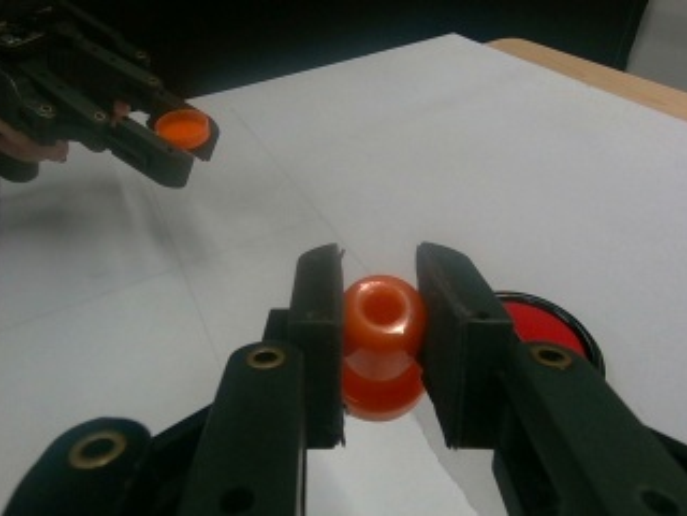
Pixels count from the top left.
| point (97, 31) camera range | 9.9 inches |
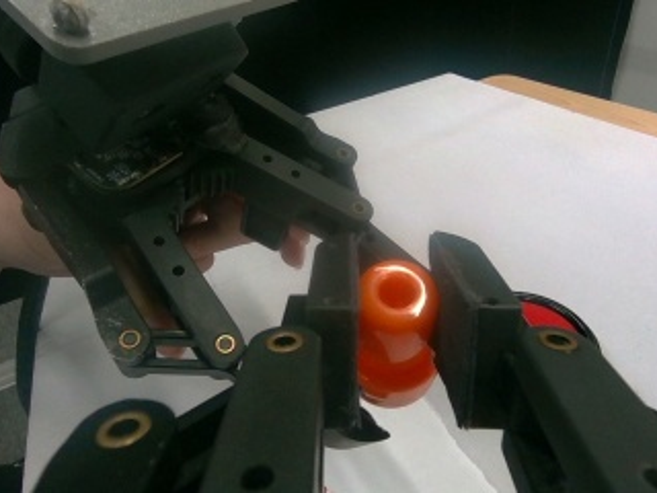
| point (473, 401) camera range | 2.8 inches |
